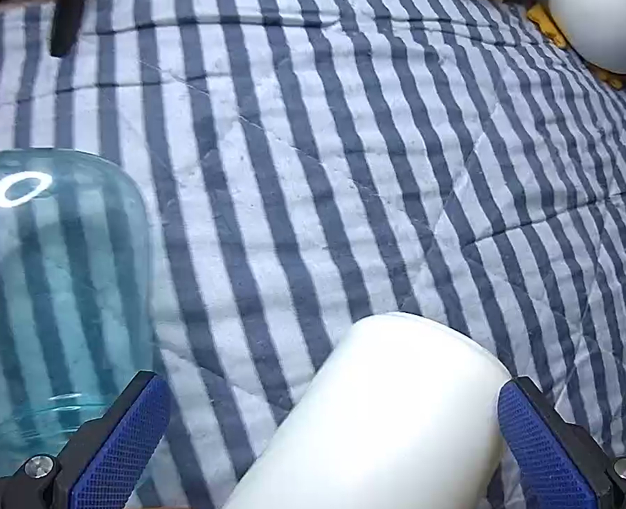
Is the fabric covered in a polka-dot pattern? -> No, the fabric doesn't have polka dots.
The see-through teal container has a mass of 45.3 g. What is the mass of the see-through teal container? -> The see-through teal container has a mass of 45.3 g.
How far is the white cup seen at (359,482) from where the picture was taken? -> 0.106 m
What's the distance from my viewpoint to pixel (517,496)? -> 0.181 m
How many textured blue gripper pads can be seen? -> Two textured blue gripper pads can be seen.
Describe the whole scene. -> A smooth white cylindrical object lies on a striped, quilted fabric between two gripper pads. A see-through teal container is on the left, and part of a rounded white object with something yellow beside it shows at the top right. A dark object also pokes in at the top left.
